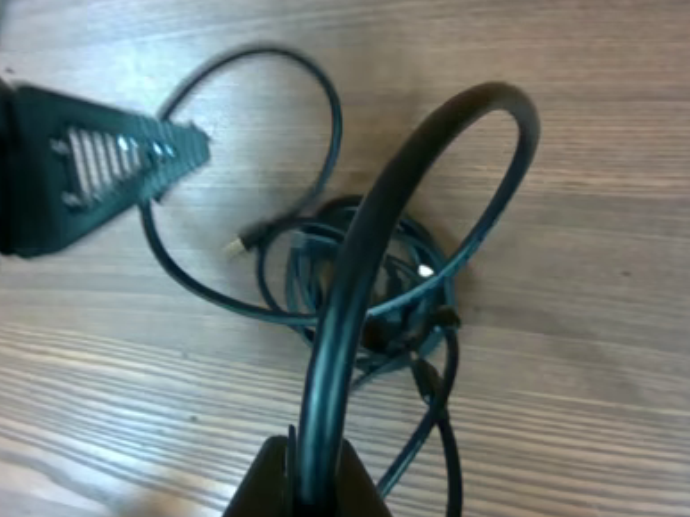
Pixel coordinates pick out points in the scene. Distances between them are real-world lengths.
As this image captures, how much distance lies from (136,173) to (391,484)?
0.256 m

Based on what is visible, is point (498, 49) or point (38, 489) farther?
point (38, 489)

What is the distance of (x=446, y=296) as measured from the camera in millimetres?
350

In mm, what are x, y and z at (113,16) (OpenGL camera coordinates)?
(-168, 175, -406)

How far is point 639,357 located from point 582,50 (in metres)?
0.174

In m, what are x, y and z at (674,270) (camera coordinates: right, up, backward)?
(0.179, -0.006, -0.325)

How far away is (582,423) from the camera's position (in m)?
0.346

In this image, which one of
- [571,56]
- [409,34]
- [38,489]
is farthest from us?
[38,489]

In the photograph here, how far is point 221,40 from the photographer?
0.384m

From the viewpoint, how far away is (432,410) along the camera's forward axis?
1.171 ft

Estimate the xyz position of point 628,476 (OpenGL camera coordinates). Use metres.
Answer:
(0.163, -0.126, -0.342)

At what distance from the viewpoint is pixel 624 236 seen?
0.329 metres

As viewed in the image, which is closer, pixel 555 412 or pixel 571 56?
pixel 571 56

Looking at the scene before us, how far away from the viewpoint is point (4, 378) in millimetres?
472

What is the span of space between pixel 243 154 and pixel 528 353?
0.222m

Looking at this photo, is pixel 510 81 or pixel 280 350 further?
pixel 280 350

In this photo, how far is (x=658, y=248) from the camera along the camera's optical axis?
0.326 m

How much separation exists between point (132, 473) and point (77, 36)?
337mm

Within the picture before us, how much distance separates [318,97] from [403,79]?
0.182 feet

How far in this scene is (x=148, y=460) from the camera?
0.438 meters

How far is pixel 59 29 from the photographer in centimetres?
42.0

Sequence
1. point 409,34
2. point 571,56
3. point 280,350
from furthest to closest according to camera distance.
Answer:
point 280,350 > point 409,34 > point 571,56

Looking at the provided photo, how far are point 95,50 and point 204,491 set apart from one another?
33.7cm
